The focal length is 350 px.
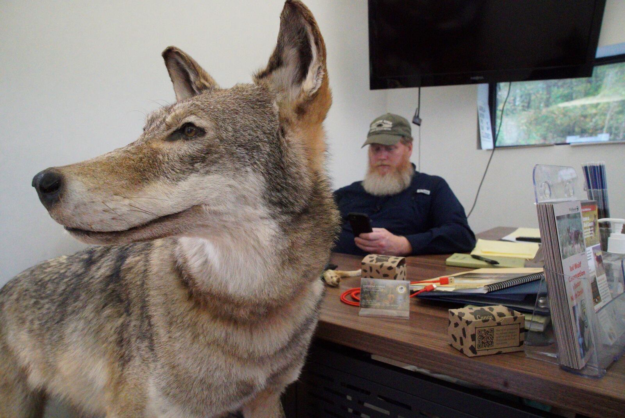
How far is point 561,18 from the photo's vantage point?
8.16ft

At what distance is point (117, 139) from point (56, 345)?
0.81m

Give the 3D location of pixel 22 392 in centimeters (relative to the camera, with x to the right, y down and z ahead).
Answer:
(-82, 52, 100)

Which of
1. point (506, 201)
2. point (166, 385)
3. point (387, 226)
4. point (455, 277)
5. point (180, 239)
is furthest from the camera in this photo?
point (506, 201)

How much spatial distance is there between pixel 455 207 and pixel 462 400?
5.11 feet

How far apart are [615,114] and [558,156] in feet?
1.62

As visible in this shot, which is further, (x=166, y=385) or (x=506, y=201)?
(x=506, y=201)

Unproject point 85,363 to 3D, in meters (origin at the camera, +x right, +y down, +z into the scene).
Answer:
(-0.57, 0.39, 0.88)

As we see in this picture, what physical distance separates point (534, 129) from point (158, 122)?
3.39 m

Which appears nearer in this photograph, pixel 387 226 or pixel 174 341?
pixel 174 341

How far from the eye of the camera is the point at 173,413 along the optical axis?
0.75 m

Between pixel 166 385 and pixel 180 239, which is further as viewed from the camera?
pixel 180 239

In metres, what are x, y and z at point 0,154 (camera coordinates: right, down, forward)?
(-0.98, -0.17, 1.11)

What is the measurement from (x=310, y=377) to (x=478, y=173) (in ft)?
9.70

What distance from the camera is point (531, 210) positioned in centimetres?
314

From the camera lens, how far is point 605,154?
279cm

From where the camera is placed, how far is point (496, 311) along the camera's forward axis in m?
0.75

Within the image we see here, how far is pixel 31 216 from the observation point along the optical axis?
1196mm

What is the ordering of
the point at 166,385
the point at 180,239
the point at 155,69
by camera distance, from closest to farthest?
the point at 166,385 → the point at 180,239 → the point at 155,69

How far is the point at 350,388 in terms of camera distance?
3.02ft

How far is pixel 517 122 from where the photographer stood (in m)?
3.27

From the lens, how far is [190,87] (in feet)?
3.41

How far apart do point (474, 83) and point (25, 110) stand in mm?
2749
